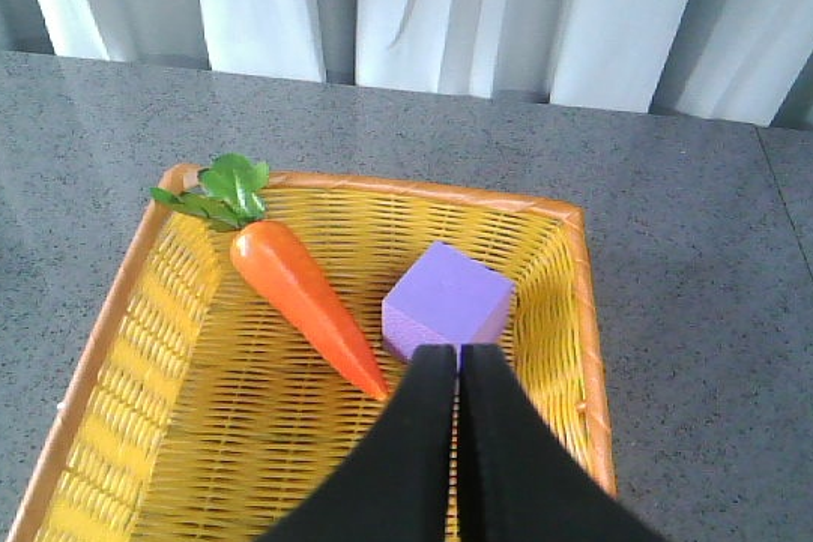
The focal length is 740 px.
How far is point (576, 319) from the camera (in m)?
0.470
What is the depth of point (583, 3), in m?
0.612
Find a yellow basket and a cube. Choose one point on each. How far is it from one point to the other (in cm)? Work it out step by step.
Yellow basket: pixel (206, 419), depth: about 45.1 cm
Cube: pixel (450, 299), depth: about 45.5 cm
Gap across the image: about 16.4 cm
Depth gap = 45.5 - 45.1 = 0.4 cm
Distance = sqrt(gap across the image^2 + depth gap^2) = sqrt(16.4^2 + 0.4^2) = 16.4 cm
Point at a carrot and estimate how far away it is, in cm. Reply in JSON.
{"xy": [275, 264], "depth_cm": 46.4}
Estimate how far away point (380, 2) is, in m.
0.613
